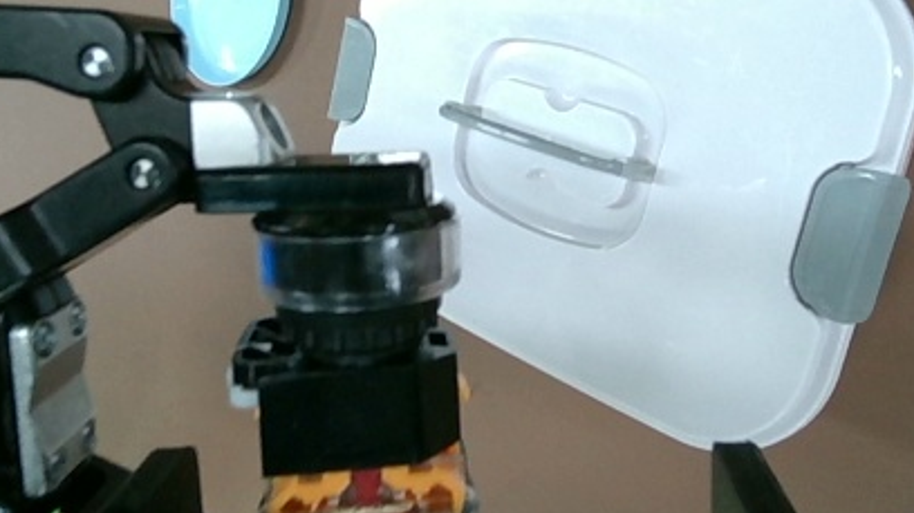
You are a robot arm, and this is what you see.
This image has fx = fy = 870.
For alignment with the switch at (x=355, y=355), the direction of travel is left.
